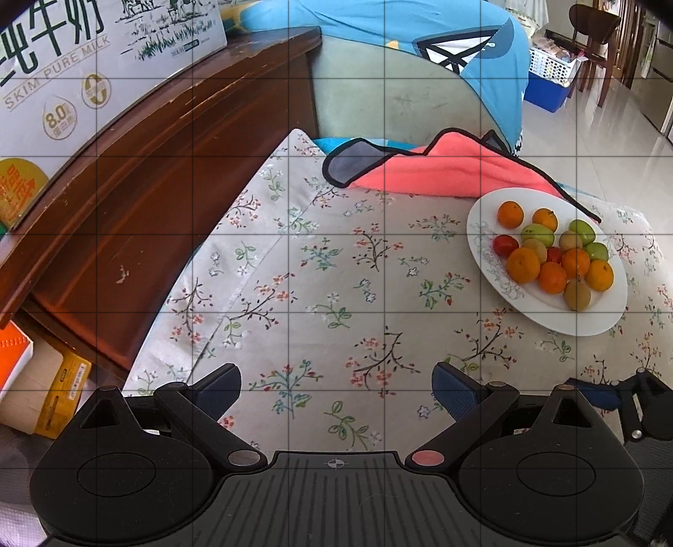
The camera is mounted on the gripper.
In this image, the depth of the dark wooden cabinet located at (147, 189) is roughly 21.4 cm.
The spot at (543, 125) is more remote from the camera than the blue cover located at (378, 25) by 81.5 cm.
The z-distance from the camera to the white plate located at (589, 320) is 22.5 cm.
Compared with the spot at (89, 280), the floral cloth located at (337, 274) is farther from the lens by 10.5 cm.
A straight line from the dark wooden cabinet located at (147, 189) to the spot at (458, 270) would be 28.7 cm long.
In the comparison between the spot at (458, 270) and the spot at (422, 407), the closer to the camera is the spot at (422, 407).
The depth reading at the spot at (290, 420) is 22.1 cm.
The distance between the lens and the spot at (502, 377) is 22.0 cm.
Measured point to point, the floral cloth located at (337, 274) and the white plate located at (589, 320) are 25.0 cm apart.
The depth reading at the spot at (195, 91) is 20.4 cm.
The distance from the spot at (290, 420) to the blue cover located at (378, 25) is 46.3 cm.
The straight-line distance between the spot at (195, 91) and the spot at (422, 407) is 31.1 cm.
